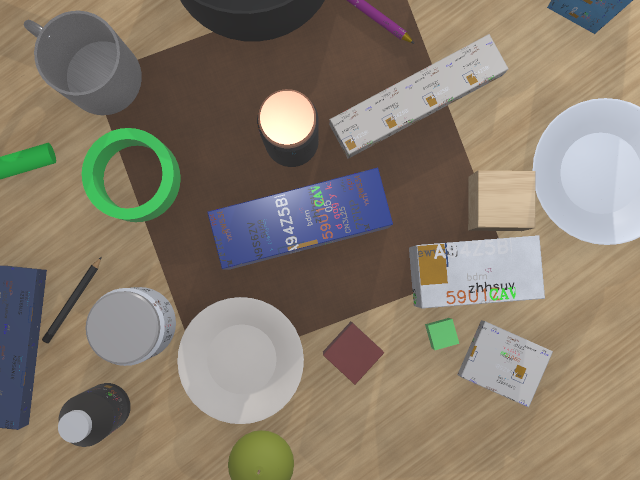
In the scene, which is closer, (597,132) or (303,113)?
(303,113)

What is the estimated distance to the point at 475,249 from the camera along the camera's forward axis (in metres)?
0.908

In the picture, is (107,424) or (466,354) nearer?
(107,424)

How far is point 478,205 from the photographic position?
36.55 inches

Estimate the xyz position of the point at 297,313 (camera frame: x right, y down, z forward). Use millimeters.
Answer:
(-26, 84, 984)

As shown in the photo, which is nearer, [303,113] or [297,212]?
[303,113]

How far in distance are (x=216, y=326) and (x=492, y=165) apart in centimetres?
36.4

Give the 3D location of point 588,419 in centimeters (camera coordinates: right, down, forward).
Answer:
(30.4, 20.3, 98.0)

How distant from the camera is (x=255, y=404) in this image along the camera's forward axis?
0.969 metres

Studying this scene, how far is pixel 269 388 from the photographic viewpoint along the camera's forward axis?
0.973m

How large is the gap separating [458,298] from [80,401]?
1.318 feet

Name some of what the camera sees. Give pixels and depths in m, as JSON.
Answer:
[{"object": "pencil", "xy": [71, 302], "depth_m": 0.976}, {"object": "block", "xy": [501, 200], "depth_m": 0.928}]

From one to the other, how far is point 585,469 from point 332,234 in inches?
15.55

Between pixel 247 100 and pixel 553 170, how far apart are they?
358mm

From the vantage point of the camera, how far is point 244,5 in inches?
39.19

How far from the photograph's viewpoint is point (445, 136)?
0.993 meters

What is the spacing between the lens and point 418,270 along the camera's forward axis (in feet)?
2.984

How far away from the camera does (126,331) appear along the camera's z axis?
887mm
